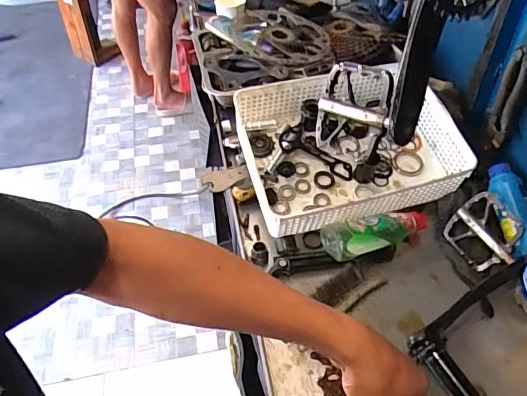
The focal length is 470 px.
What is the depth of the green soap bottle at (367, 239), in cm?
70.1
